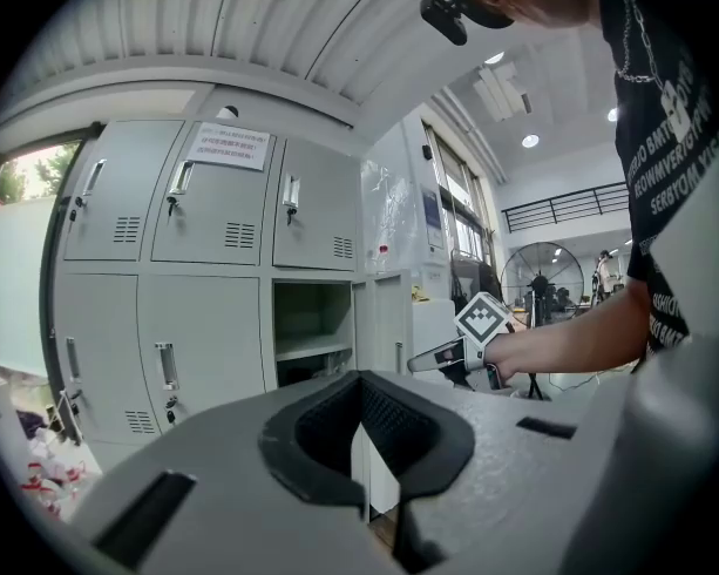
depth of the spot at x=466, y=156
Answer in m. Digits only. 3.73
the spot at x=499, y=255 further than 1.9 m from cam
Answer yes or no. yes
Is the spot at x=434, y=203 nearer to the camera than the spot at x=445, y=163, or the other way round? spot at x=434, y=203
camera distance: the spot at x=246, y=209 less than the spot at x=351, y=188? Answer yes or no. yes
